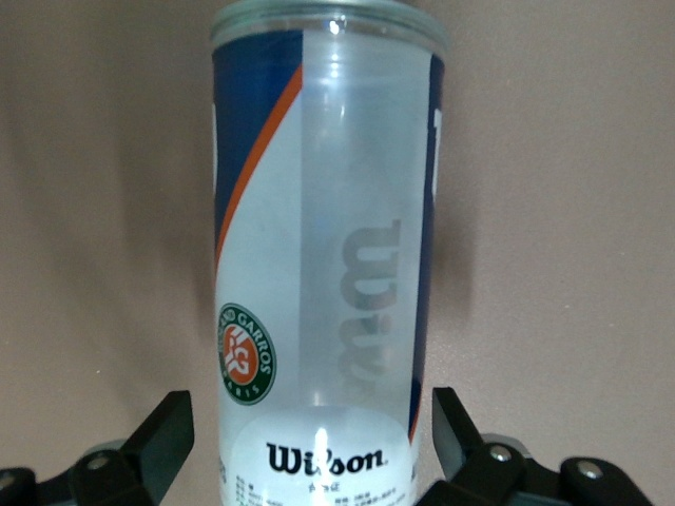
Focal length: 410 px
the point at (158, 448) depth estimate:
12.2 cm
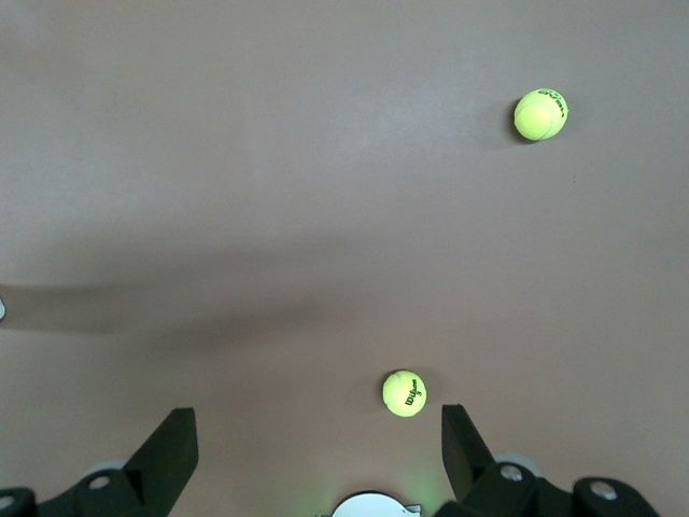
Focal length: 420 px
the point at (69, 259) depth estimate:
65.0 cm
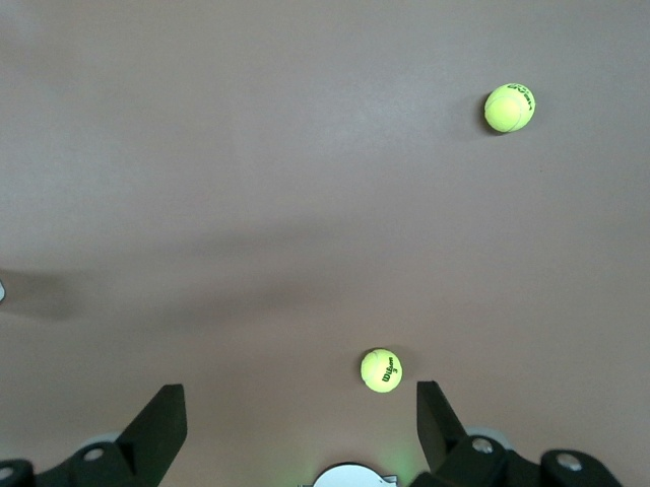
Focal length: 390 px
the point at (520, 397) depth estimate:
70.6 cm
